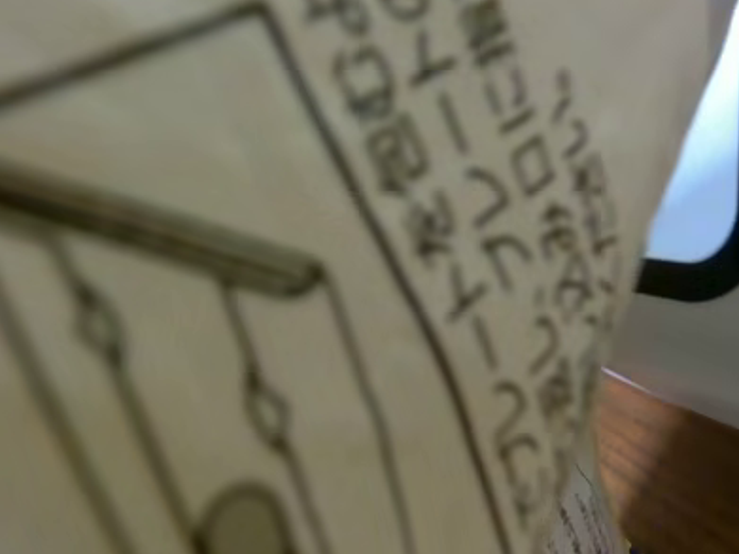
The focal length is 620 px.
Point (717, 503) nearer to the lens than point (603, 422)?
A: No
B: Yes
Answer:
B: Yes
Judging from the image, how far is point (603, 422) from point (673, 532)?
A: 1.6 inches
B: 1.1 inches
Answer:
A: 1.6 inches
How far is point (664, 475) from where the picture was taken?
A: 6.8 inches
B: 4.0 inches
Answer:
A: 6.8 inches
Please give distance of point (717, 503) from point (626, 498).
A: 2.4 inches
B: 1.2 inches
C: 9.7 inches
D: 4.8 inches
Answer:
B: 1.2 inches
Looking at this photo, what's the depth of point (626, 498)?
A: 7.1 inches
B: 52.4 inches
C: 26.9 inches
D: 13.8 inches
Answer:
A: 7.1 inches
